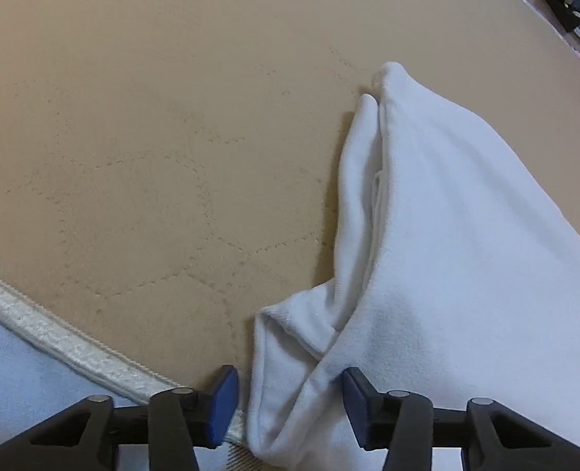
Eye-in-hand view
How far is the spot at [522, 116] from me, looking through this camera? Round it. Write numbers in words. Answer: Forty-one centimetres.
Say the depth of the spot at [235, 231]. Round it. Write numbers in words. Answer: Eighteen centimetres.
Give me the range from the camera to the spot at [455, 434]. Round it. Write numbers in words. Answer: Nine centimetres.
